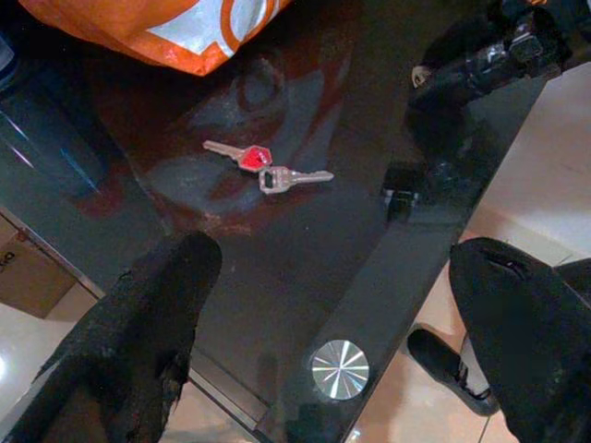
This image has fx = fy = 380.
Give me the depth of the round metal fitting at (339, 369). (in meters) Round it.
Around 0.19 m.

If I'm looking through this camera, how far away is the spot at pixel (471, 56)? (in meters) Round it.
Around 0.22 m.

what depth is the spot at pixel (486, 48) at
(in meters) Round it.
Around 0.21 m.

